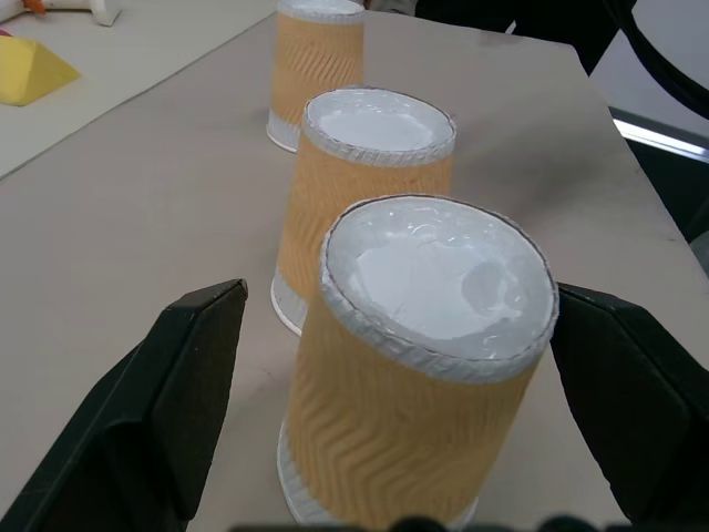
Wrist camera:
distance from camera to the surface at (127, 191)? 240 millimetres.
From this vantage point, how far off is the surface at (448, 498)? 100 millimetres.
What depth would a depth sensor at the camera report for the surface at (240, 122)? 315 millimetres.
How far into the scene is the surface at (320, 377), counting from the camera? 97 millimetres.
